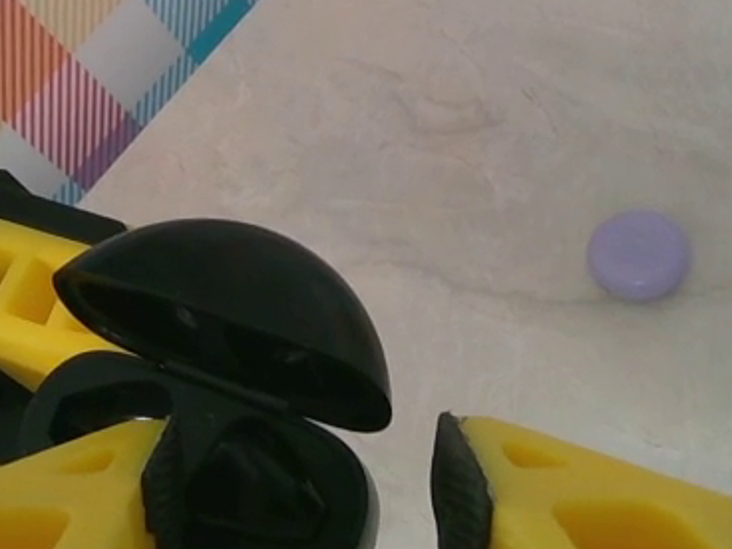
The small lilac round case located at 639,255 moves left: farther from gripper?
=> no
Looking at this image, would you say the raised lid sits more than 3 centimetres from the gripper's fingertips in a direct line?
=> no
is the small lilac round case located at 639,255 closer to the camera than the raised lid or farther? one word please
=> farther
